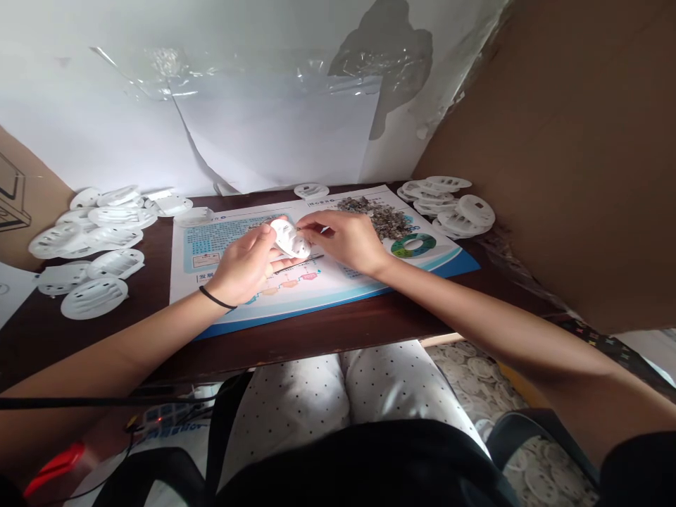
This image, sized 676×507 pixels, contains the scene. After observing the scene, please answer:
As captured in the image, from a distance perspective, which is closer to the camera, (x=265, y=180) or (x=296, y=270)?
(x=296, y=270)

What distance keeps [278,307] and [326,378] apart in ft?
0.78

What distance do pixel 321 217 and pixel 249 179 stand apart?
267 millimetres

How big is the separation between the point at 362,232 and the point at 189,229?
0.964ft

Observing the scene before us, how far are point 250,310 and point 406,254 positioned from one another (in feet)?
0.81

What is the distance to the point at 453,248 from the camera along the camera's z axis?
0.37 m

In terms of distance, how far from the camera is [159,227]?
0.36 m

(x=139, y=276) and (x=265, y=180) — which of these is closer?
(x=139, y=276)

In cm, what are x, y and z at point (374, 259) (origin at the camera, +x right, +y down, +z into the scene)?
(3.9, 0.9, 25.0)

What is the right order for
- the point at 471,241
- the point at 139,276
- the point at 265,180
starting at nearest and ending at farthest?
the point at 139,276 < the point at 471,241 < the point at 265,180

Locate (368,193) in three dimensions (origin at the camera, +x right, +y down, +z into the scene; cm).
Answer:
(6.0, -16.1, 46.7)

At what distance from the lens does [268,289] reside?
0.29 metres

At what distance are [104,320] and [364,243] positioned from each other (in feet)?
1.04

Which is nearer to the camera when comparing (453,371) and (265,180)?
(265,180)

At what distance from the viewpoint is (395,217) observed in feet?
1.36

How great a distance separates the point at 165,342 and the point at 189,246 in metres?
0.20

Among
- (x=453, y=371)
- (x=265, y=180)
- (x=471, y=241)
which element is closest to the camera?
(x=471, y=241)

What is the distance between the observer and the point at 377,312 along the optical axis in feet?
0.92

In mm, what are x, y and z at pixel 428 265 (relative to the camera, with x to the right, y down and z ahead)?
(127, 22, 338)

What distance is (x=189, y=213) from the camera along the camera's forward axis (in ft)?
1.20

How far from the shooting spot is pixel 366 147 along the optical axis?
41.8 cm

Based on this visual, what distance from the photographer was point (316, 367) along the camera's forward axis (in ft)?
1.28

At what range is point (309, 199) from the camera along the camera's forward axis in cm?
43.6
